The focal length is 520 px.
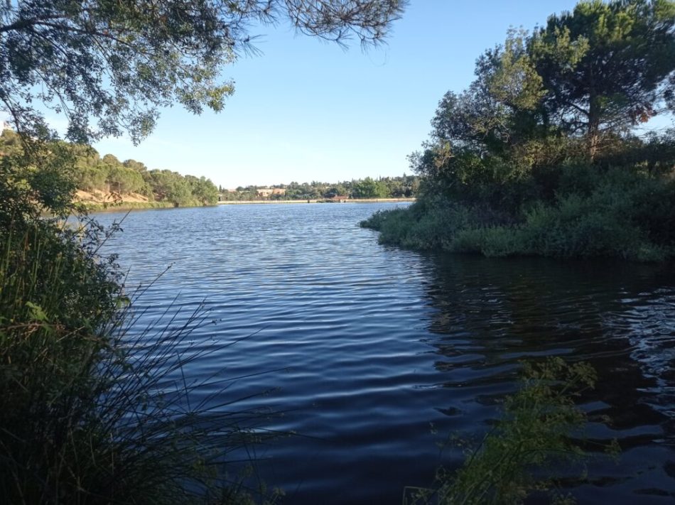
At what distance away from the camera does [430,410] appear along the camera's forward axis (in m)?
6.07

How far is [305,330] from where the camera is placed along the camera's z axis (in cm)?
1008

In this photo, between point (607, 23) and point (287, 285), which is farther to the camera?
point (607, 23)

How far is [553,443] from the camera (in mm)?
3176

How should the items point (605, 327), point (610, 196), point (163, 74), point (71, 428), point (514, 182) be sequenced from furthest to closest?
point (514, 182), point (610, 196), point (605, 327), point (163, 74), point (71, 428)

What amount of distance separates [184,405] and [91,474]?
332cm

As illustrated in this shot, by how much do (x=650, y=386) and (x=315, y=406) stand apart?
4.24 m

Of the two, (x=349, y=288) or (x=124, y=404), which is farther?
(x=349, y=288)

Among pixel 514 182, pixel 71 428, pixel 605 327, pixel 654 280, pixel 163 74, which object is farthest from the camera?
pixel 514 182

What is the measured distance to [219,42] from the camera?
23.0ft

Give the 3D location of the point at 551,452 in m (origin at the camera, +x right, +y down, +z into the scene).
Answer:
(1.52, 1.42, 3.68)

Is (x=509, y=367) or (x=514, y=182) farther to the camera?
(x=514, y=182)

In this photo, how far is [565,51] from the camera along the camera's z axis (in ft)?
86.0

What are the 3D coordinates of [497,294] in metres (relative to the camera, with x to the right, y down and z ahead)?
(4.18, 1.10, 13.63)

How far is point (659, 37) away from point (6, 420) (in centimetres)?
3263

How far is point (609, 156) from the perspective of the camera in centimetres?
2625

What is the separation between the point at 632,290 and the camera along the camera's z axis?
43.5 feet

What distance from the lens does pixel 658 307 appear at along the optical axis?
11.2m

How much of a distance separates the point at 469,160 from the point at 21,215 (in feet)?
82.0

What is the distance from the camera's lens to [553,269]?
58.5ft

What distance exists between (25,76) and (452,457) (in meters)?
7.01

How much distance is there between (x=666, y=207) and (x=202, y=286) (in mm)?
17534

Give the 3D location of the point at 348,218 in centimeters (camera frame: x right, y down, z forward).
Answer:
(143, -442, 6738)
